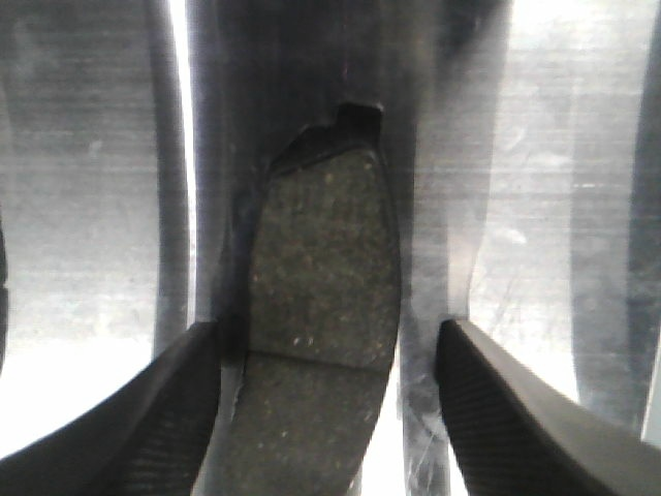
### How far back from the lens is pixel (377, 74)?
11.5 cm

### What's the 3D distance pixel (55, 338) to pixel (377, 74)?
10.8 cm

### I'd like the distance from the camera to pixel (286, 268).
11.1 cm

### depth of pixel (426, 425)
14.0 cm

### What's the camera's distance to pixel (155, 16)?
11.4 cm

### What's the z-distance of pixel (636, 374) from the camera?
13.1 cm

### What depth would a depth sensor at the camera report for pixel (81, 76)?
11.9 cm

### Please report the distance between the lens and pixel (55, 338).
13.8 cm

